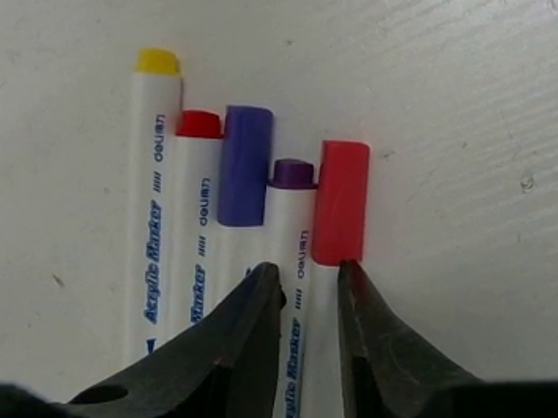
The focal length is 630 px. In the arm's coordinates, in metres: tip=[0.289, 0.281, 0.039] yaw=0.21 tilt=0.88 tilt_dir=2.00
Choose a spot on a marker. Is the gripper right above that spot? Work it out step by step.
Marker: pixel (197, 134)
Where the gripper would land: (318, 270)
Gap right in the image ≈ -0.031 m
Gap up in the image ≈ 0.034 m
Image right, in the arm's axes = (cos(yaw), sin(yaw)) = (cos(0.21), sin(0.21)) = (0.978, 0.208)
Image up, in the arm's axes = (-sin(yaw), cos(yaw)) = (-0.208, 0.978)
Move = gap right × image right + gap up × image up = -0.031 × (0.978, 0.208) + 0.034 × (-0.208, 0.978) = (-0.037, 0.027) m
Target = tip + move = (0.289, 0.281) + (-0.037, 0.027) = (0.252, 0.308) m
Length of the move = √((-0.037)² + 0.027²) = 0.046 m
Lined up (within 0.02 m)? 0.046 ≥ 0.02, so no
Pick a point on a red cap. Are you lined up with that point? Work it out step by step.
Red cap: pixel (341, 197)
Where the gripper would land: (318, 270)
Gap right in the image ≈ 0.007 m
Gap up in the image ≈ 0.018 m
Image right, in the arm's axes = (cos(yaw), sin(yaw)) = (cos(0.21), sin(0.21)) = (0.978, 0.208)
Image up, in the arm's axes = (-sin(yaw), cos(yaw)) = (-0.208, 0.978)
Move = gap right × image right + gap up × image up = 0.007 × (0.978, 0.208) + 0.018 × (-0.208, 0.978) = (0.003, 0.019) m
Target = tip + move = (0.289, 0.281) + (0.003, 0.019) = (0.292, 0.300) m
Length of the move = √(0.003² + 0.019²) = 0.019 m
Lined up (within 0.02 m)? 0.019 < 0.02, so yes
